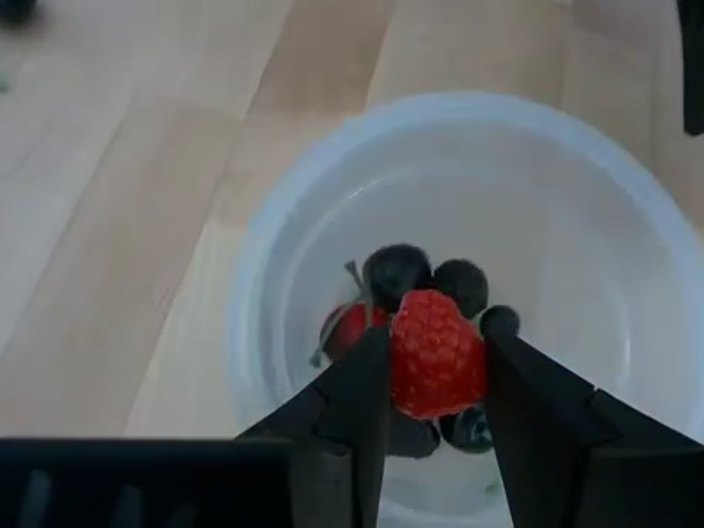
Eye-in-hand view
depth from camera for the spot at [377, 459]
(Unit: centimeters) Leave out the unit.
8.4
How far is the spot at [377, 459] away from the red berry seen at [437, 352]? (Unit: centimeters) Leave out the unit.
2.4
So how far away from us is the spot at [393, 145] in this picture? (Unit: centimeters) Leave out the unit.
11.1
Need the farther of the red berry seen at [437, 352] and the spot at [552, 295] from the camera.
spot at [552, 295]
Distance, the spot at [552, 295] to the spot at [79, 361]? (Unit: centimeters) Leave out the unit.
17.8
